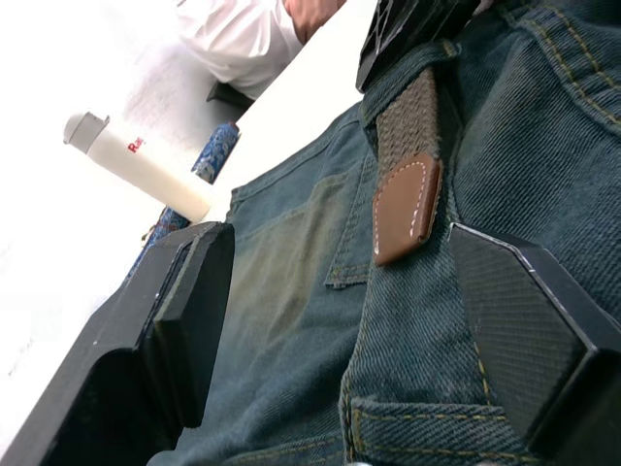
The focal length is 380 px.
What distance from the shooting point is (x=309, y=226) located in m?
0.27

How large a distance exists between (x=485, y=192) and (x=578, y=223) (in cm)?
3.1

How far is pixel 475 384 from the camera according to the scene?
0.09 metres

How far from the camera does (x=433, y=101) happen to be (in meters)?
0.16

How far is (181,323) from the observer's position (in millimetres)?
61

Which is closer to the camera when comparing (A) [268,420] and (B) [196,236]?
(B) [196,236]

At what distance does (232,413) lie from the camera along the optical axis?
20.3cm

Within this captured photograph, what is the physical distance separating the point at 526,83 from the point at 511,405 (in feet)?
0.36

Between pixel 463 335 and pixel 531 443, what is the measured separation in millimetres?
35

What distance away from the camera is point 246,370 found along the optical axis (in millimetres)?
220

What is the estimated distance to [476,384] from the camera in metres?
0.09

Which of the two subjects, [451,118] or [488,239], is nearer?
[488,239]

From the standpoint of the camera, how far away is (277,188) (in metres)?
0.37

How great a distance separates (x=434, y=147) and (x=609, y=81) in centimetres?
5.6

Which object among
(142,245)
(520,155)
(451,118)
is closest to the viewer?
(520,155)

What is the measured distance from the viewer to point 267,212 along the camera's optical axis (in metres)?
0.36

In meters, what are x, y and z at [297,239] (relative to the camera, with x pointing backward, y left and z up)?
(-0.272, 0.009, -0.005)

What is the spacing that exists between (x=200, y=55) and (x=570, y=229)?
930 millimetres

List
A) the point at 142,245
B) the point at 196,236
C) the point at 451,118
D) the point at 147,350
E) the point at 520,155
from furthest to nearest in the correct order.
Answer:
the point at 142,245
the point at 451,118
the point at 520,155
the point at 196,236
the point at 147,350

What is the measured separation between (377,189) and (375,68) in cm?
6.5

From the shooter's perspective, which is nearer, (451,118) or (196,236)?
(196,236)

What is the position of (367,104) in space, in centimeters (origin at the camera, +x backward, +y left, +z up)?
(-19.3, -2.9, 6.4)

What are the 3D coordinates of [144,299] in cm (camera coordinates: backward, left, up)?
(-6.3, 2.7, -1.1)
